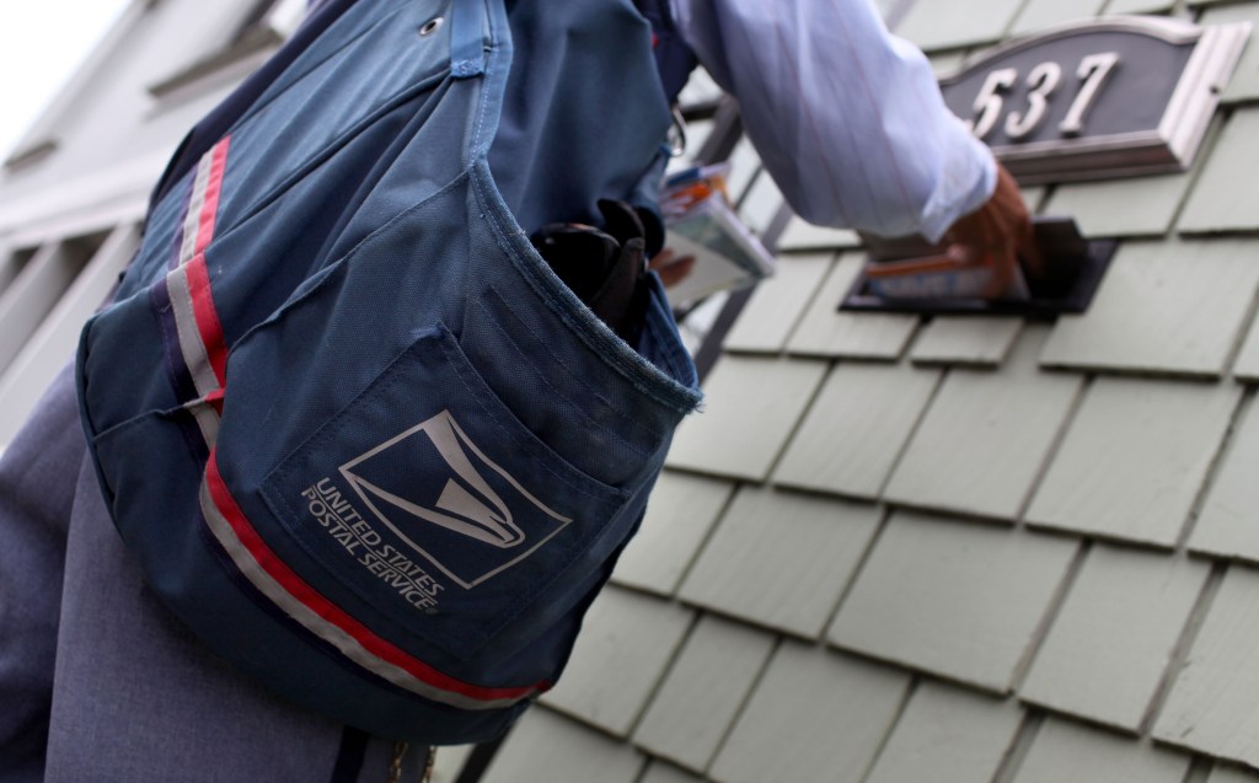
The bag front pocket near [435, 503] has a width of 0.20 metres.
